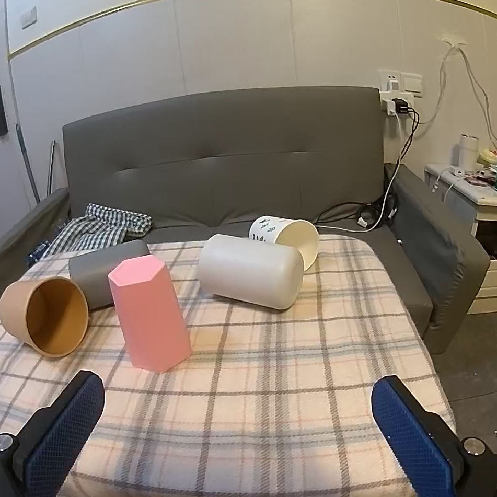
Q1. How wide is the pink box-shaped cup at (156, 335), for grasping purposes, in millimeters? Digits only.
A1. 56

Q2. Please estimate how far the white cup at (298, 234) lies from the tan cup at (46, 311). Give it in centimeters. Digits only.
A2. 34.1

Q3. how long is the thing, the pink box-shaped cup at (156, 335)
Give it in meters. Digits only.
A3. 0.110

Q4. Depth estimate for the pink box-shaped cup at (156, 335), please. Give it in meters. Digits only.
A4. 0.277

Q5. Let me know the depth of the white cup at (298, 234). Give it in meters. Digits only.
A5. 0.394

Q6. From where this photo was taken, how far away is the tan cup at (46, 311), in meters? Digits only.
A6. 0.365

